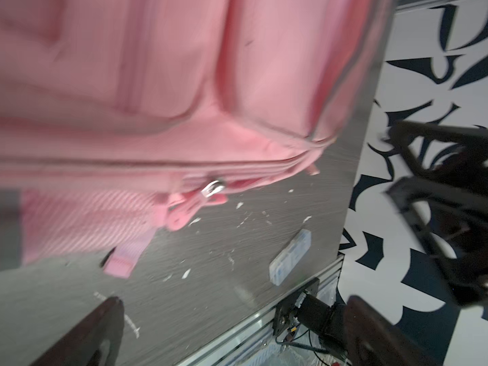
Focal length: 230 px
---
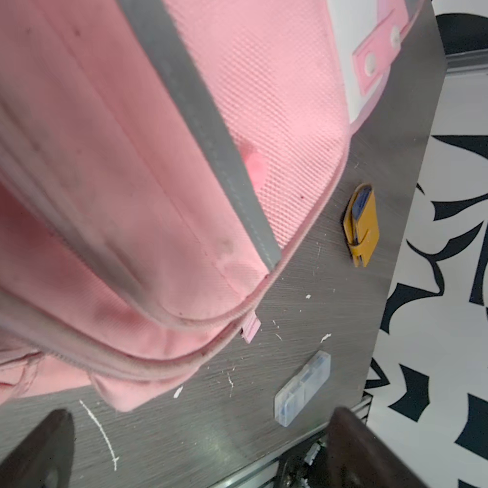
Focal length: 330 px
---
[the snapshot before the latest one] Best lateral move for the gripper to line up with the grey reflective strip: left.
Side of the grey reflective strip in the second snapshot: left.
